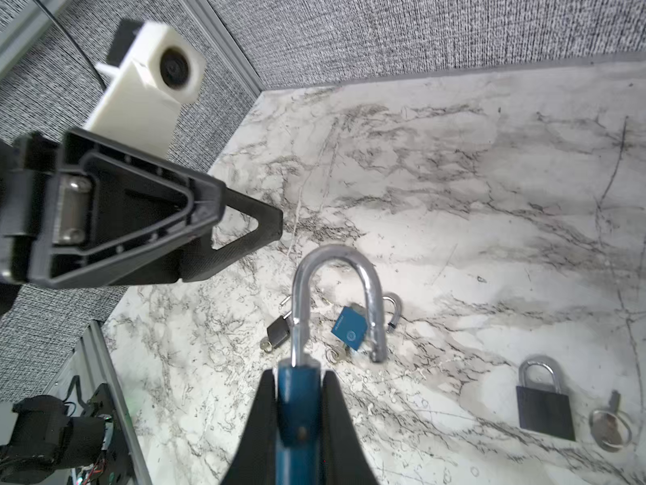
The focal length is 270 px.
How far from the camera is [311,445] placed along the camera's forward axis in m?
0.074

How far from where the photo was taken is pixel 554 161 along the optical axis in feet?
1.006

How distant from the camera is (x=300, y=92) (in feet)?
2.094

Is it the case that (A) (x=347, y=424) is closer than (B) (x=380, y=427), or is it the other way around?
(A) (x=347, y=424)

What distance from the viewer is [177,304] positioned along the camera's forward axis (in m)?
0.512

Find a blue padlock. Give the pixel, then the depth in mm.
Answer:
(297, 413), 75 mm

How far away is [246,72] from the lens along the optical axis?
0.737 m

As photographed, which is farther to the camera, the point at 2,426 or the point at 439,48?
the point at 439,48

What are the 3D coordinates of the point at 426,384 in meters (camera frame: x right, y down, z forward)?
(0.098, 0.128, 0.274)

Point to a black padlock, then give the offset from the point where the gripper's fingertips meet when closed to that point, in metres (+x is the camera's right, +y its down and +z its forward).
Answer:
[545,409], offset (0.176, 0.072, 0.128)

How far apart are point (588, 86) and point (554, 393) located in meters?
0.317

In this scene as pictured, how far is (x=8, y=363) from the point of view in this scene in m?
0.557

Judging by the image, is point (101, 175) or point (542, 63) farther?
point (542, 63)

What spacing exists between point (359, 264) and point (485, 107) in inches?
15.47

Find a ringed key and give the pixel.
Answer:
(610, 421)

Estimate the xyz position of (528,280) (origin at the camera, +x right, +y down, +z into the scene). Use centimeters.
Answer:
(19.3, 3.3, 27.2)

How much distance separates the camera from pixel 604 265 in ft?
0.828

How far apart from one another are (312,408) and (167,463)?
43.5cm

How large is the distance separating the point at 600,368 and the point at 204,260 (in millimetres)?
305

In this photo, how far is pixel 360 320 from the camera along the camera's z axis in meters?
0.317
